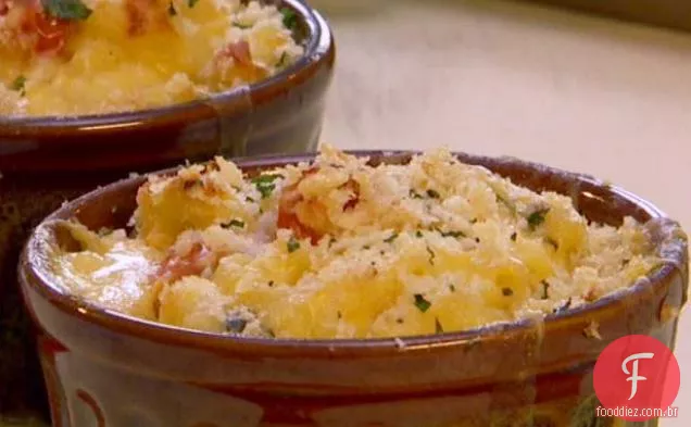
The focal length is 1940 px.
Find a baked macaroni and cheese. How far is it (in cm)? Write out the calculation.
Position in the image: (351, 250)
Opposite edges: (55, 254), (651, 246)
Size in pixels = √((651 − 55)² + (254 − 246)²) = 596 px
Actual size ≈ 10.3 cm
Distance = focal length × actual size ÷ size in pixels = 1940 × 10.3 ÷ 596 = 33.5 cm
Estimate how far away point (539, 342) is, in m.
0.301
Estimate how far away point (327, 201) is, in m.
0.335
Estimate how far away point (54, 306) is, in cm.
32.0
